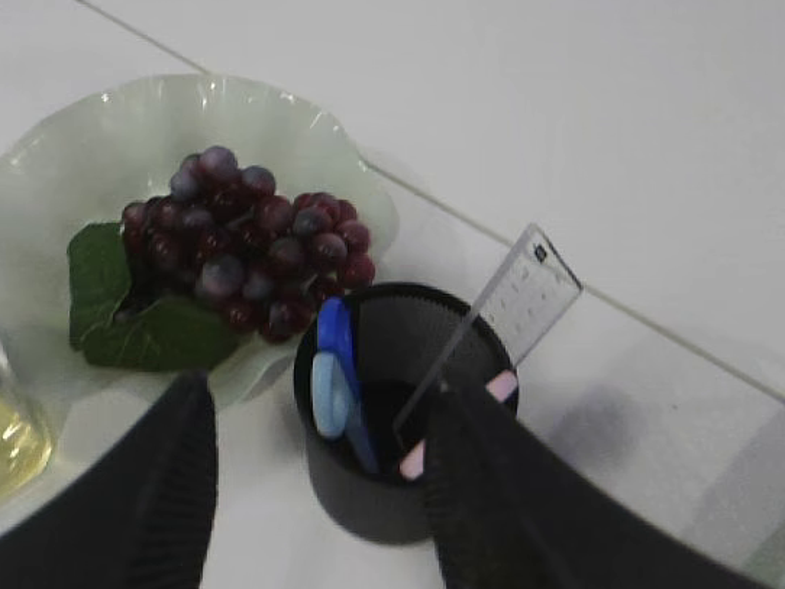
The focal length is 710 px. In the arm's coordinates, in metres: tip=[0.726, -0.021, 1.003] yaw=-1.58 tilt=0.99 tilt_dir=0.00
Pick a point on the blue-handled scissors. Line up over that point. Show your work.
Blue-handled scissors: at (335, 381)
Where the gripper would land: (317, 574)
Offset right in the image ≈ 0.007 m
Offset up in the image ≈ 0.044 m
Image right, in the arm's axes = (cos(yaw), sin(yaw)) = (cos(-1.58), sin(-1.58)) = (-0.009, -1.000)
Image up, in the arm's axes = (-sin(yaw), cos(yaw)) = (1.000, -0.009)
Move = offset right × image right + offset up × image up = 0.007 × (-0.009, -1.000) + 0.044 × (1.000, -0.009) = (0.044, -0.007) m
Goal = tip + move = (0.726, -0.021) + (0.044, -0.007) = (0.770, -0.028) m
Length of the move = √(0.044² + (-0.007)²) = 0.045 m
Lined up already (within 0.02 m)? 0.045 ≥ 0.02, so no
